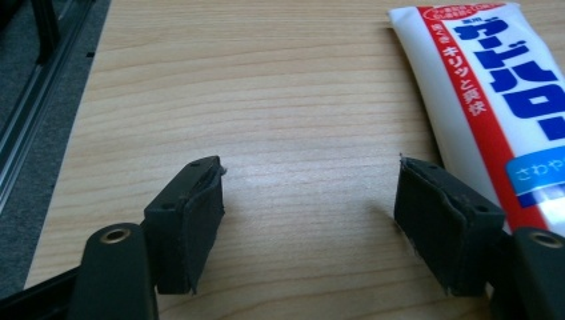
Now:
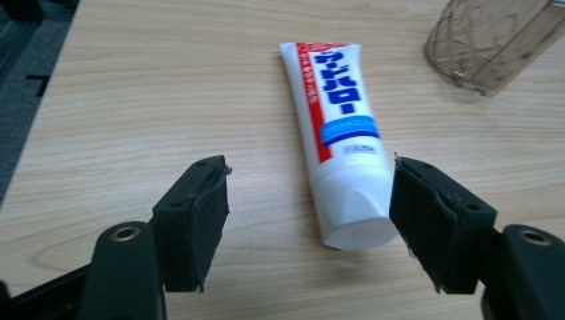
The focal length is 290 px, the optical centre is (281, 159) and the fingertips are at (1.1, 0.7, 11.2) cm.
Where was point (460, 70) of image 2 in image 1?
out of view
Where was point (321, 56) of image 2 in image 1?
[466, 27]
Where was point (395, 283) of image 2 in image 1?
out of view
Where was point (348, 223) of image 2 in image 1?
out of view
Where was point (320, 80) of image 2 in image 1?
[481, 71]
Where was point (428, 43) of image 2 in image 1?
out of view
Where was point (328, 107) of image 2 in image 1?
[514, 124]
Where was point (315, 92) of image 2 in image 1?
[477, 94]
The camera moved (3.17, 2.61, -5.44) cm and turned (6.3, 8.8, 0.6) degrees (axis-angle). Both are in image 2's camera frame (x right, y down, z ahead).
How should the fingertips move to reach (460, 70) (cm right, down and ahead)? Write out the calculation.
In image 1: out of view, so can't triangulate
Depth ≈ 22.5 cm
Right of the camera ≈ 14.1 cm
Down from the camera ≈ -7.0 cm
From the fingertips = (right, down, depth) - fingertips = (14.1, -7.0, 22.5) - (1.1, 0.7, 11.2) = (13.0, -7.7, 11.3) cm
Between the fingers? no
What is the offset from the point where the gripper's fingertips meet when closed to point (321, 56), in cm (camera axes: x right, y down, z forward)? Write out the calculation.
In image 1: (466, 27)
Lens distortion: small
Without the rotation = (466, 27) rotated by (-6.3, -8.8, -0.6) degrees = (402, 71)
Parallax in x = 402 - 321 = 81 px
Pixels from centre = 402 - 281 = 121 px
Depth = (focal length × move right - pixels from centre × move ahead) / parallax = (290 × 3.17 - 121 × (-5.44)) / 81 = (919.3 - (-658.24)) / 81 = 1577.54 / 81 = 19.5 cm
Right of the camera = (x - centre x) × depth / focal length = (321 - 281) × 19.5 / 290 = 2.7 cm
Down from the camera = (y - centre y) × depth / focal length = (56 - 159) × 19.5 / 290 = -6.9 cm
From the fingertips = (right, down, depth) - fingertips = (2.7, -6.9, 19.5) - (1.1, 0.7, 11.2) = (1.6, -7.6, 8.3) cm
Between the fingers? no
